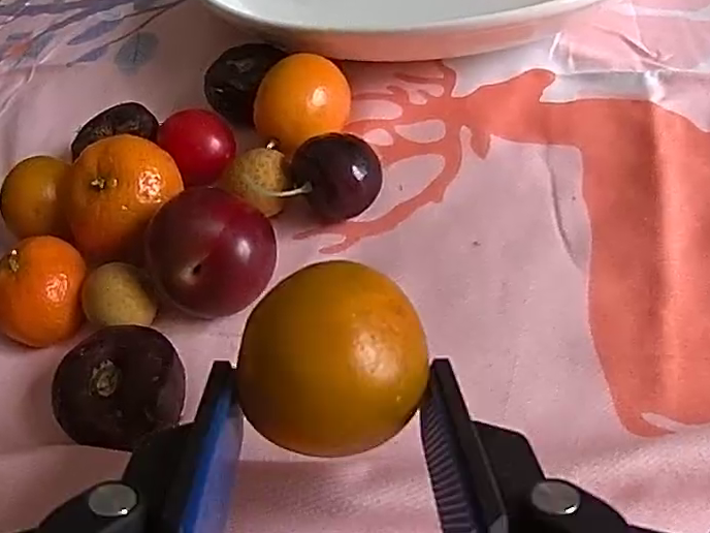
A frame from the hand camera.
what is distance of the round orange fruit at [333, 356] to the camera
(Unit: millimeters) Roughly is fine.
105 mm

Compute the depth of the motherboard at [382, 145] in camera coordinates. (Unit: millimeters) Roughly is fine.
I don't see any motherboard in this image.

